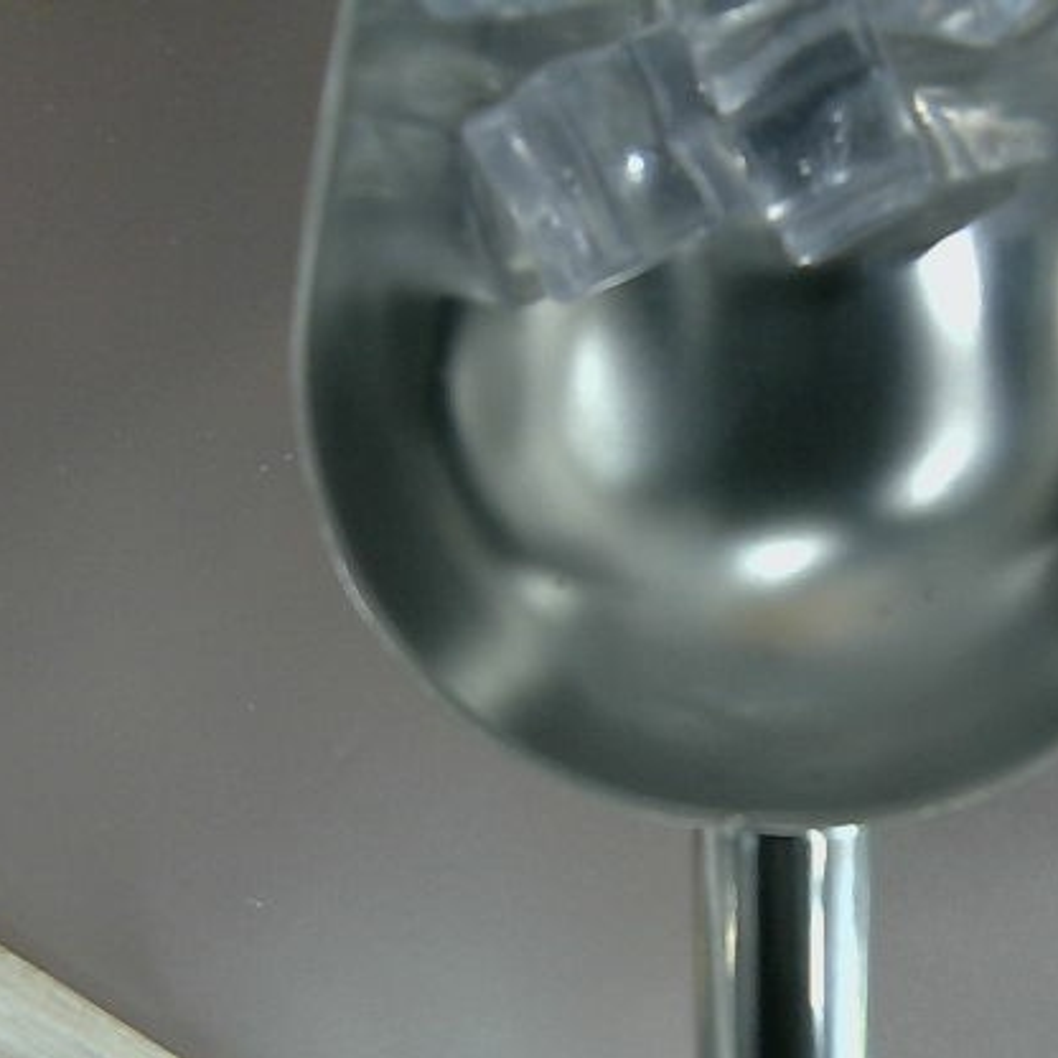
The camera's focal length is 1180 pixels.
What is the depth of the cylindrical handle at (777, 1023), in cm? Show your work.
Physical span ≈ 1.7 cm
Opposite edges: (703, 1023), (865, 1023)
Span in pixels = 865 - 703 = 162 px
Depth = focal length · physical span / span in pixels = 1180 · 1.7 / 162 = 12.4 cm
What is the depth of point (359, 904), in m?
0.430
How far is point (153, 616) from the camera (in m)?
0.357
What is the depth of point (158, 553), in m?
0.344
